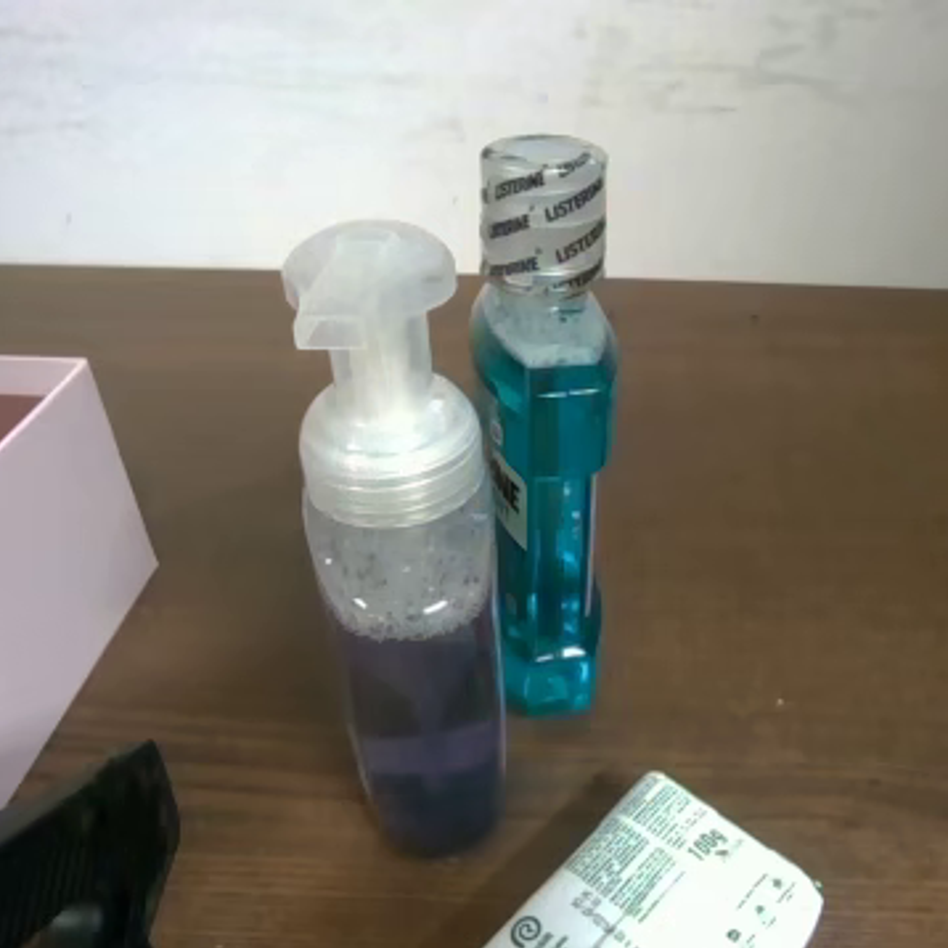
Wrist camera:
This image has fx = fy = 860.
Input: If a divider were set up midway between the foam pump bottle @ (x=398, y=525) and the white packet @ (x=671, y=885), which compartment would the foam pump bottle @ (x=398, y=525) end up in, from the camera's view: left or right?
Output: left
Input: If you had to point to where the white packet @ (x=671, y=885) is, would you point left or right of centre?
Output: right
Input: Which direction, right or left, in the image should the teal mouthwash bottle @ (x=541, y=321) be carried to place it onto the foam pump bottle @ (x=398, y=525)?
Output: left
